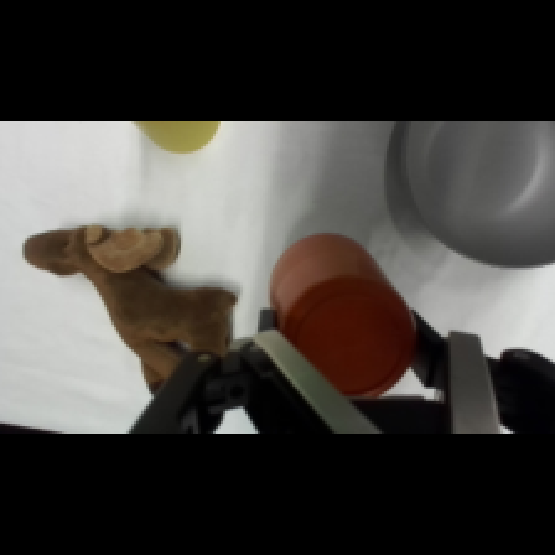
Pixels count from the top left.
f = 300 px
Q: Find the distance between the orange cup at (340,315) and the camera.
A: 12.5 cm
Q: Looking at this photo, what's the depth of the point at (343,362)?
A: 13.0 cm
Q: Straight-line distance, the orange cup at (340,315) to the point at (402,266)?
A: 19.0 cm
